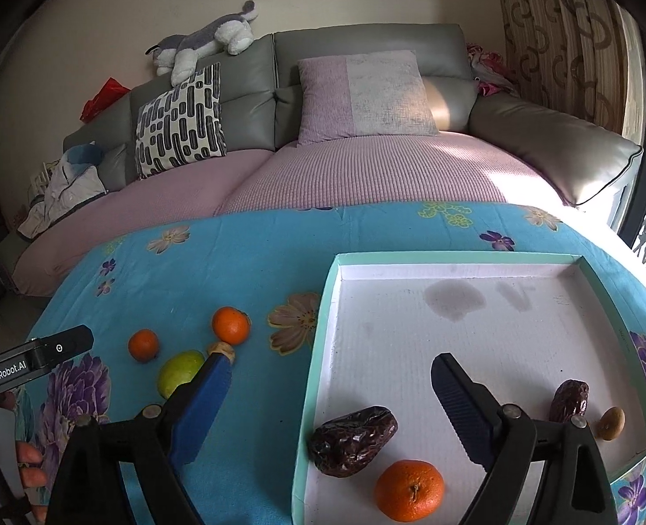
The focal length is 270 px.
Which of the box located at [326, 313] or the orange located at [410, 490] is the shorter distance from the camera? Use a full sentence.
Of the two, the box located at [326, 313] and the orange located at [410, 490], the one nearest the camera is the orange.

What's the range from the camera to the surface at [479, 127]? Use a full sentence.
The photo places the surface at [479, 127] at a depth of 70.0 cm.

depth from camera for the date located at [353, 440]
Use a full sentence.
Looking through the camera, the date located at [353, 440] is about 12.2 cm away.

